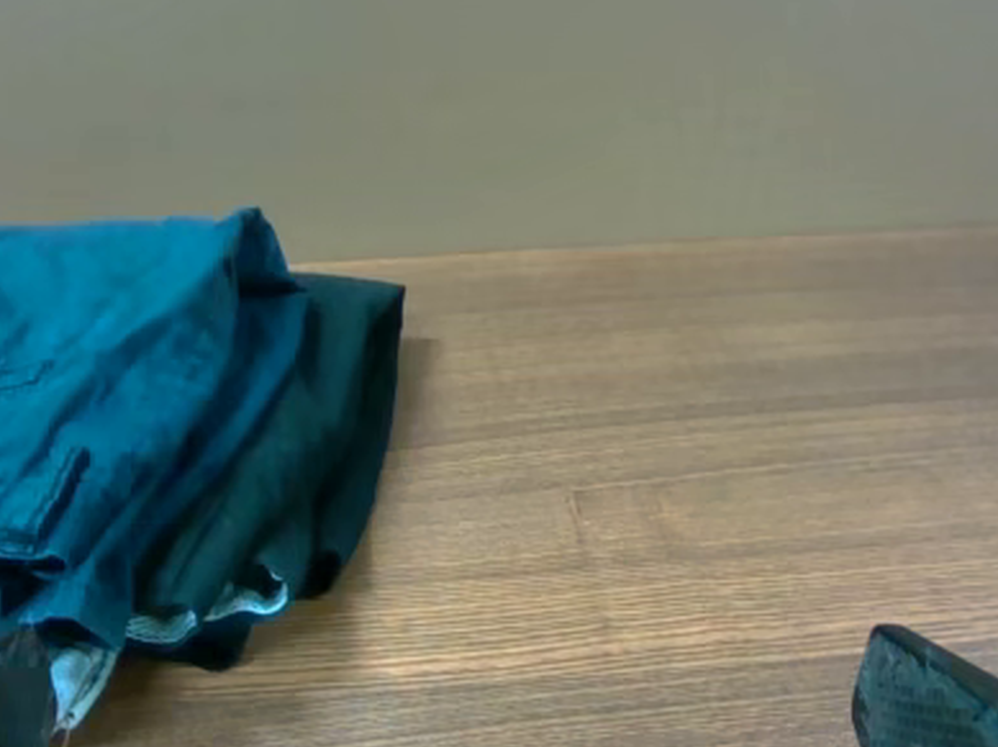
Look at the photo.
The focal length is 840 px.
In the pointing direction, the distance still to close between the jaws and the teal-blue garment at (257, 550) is 0.157 meters.
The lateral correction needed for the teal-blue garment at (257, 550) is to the left.
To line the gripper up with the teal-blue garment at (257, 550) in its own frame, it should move 0.069 meters to the left and 0.107 meters down.
